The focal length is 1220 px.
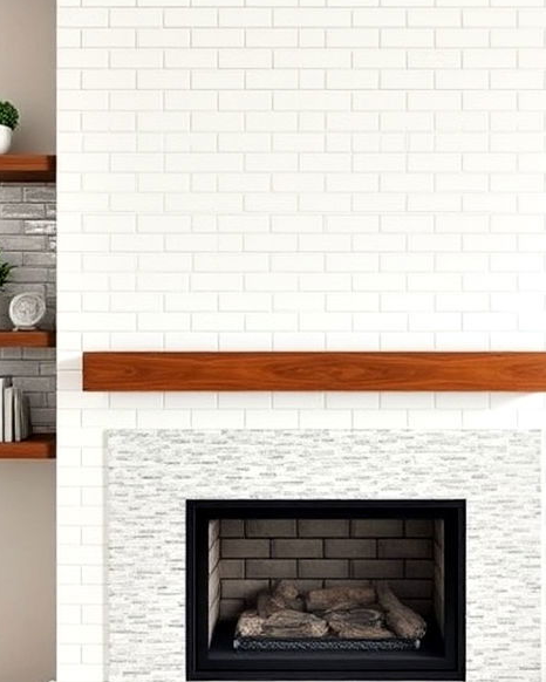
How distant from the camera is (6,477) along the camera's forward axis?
15.0ft

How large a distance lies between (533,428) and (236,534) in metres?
1.18

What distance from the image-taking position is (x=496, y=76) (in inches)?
165

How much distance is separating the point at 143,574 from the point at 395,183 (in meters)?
1.62

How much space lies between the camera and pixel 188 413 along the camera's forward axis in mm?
4240

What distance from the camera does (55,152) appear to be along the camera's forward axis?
4.48 m

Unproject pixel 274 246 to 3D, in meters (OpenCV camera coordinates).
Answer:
(0.01, -0.33, 4.22)

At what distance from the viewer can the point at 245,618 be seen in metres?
4.40

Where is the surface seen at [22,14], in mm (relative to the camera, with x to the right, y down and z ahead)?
(-924, -1205, 4584)

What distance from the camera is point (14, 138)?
15.1 ft

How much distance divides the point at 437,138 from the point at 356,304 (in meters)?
0.63

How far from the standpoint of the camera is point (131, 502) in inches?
167

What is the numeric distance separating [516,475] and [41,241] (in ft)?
6.34

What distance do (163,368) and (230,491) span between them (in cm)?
50

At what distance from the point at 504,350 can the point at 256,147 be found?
3.63ft

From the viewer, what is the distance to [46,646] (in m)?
4.57

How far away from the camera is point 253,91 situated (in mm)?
4225

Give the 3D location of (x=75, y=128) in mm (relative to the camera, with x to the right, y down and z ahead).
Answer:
(-677, -729, 4236)
